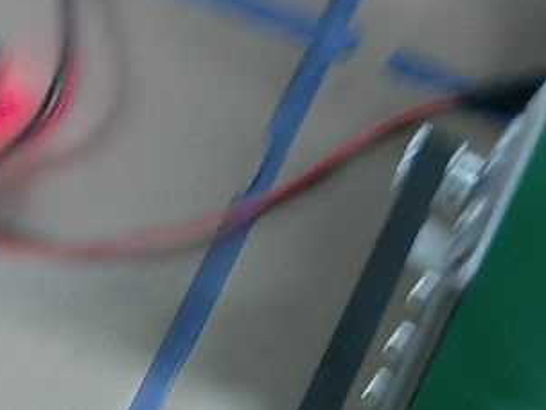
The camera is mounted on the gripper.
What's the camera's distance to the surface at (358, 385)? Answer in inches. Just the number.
8

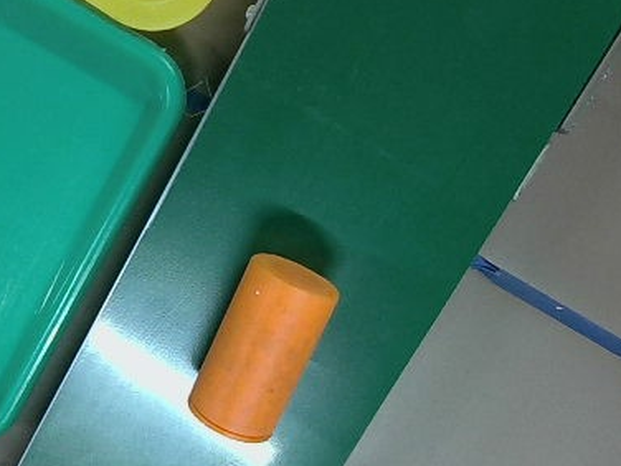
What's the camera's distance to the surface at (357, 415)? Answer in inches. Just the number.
16

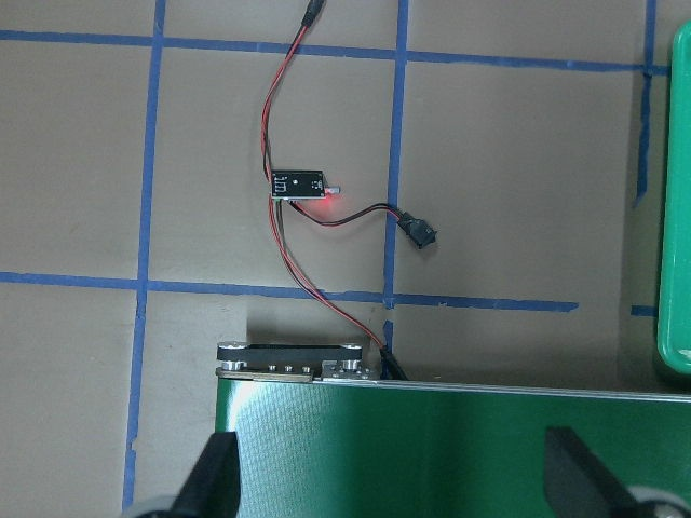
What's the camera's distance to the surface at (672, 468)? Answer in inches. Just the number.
16

